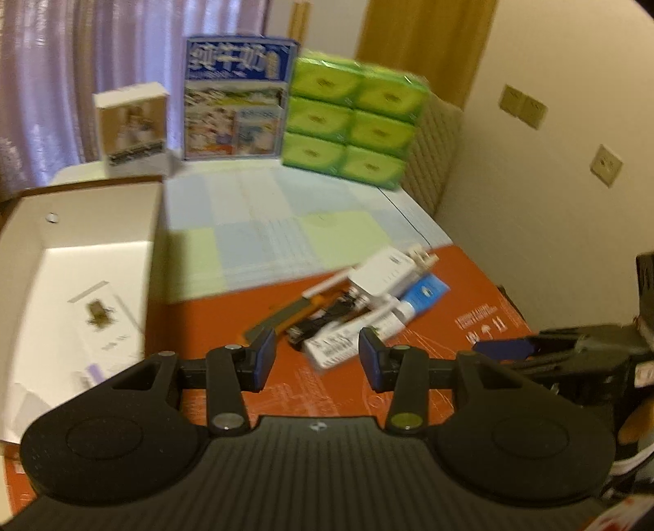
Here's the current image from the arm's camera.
[request] Guess how far the surface at (131, 204) is from the lens.
[reply] 37 centimeters
[request] Less than 20 centimeters between the lens and the red board at (441, 407)? (yes/no)
[reply] no
[request] What distance separates the open white box at (82, 262) from the camera?
[reply] 36 centimeters
[request] Seen from the camera, which is farther off, the surface at (350, 143) or the surface at (165, 231)?
[reply] the surface at (350, 143)
[request] Give the depth of the surface at (151, 91) relative to the camera.
[reply] 43 centimeters
[request] i need the depth for the surface at (325, 277)
[reply] 45 centimeters
[request] i need the depth for the surface at (246, 277)
[reply] 42 centimeters
[request] How far does the camera sit from the surface at (566, 208)?
[reply] 69 centimeters
